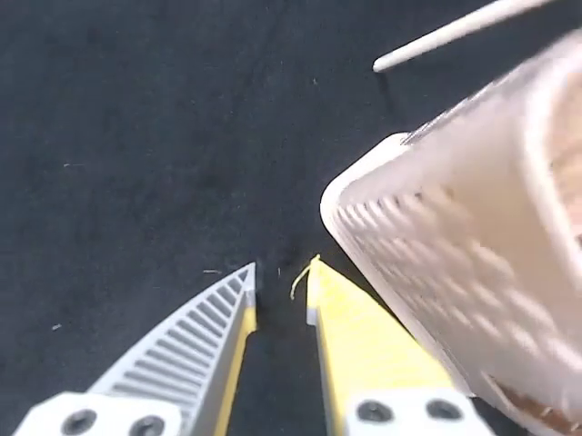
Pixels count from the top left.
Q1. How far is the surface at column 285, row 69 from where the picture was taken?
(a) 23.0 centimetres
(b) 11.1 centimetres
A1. (a) 23.0 centimetres

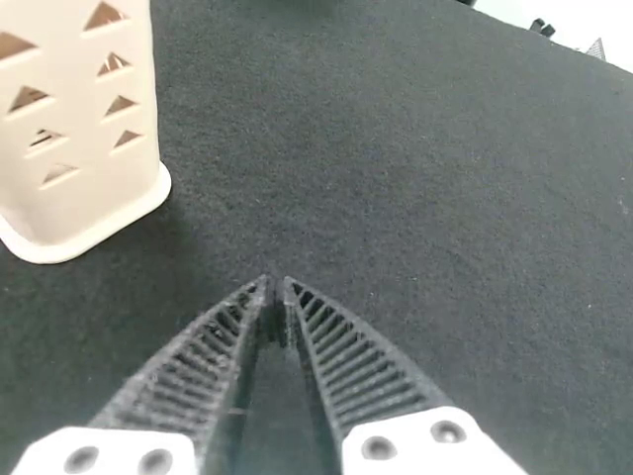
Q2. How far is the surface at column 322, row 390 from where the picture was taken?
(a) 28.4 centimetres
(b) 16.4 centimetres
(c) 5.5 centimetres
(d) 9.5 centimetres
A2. (d) 9.5 centimetres

